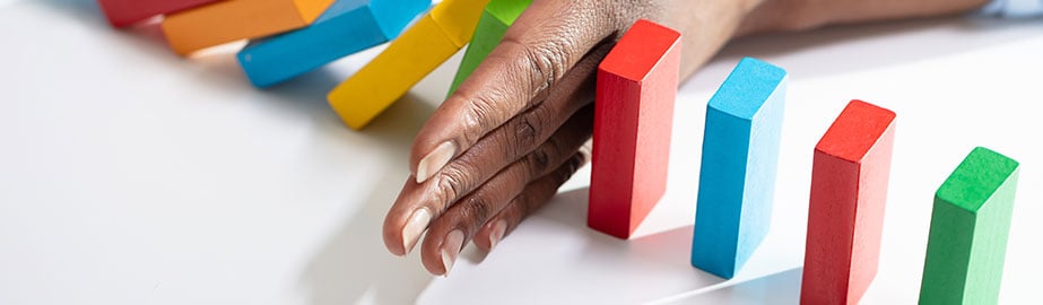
**Checking: how far is the blue wooden block at (739,166) from my camera right now (m)?**
About 0.782 m

**Checking: how far is the red wooden block at (634,127) from my camera right now (m)?**
About 0.803 m

**Checking: how far is the yellow wooden block at (392,73) from my camera right now (m)?**
About 0.871 m

**Checking: how far is the surface at (558,227) from my camera right now (m)?**
About 0.841 m

**Checking: how far is the surface at (367,256) from my camera right now (m)?**
About 0.821 m

